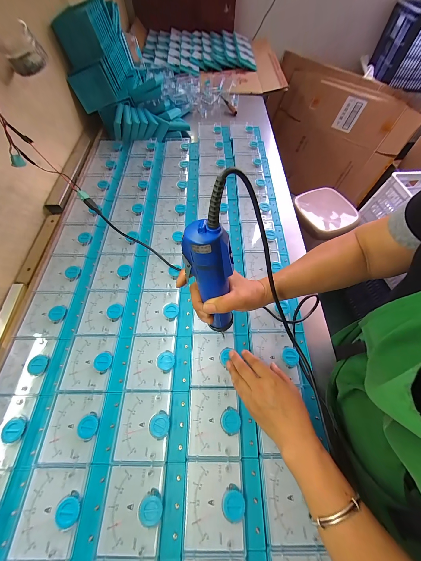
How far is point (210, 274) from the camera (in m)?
0.26
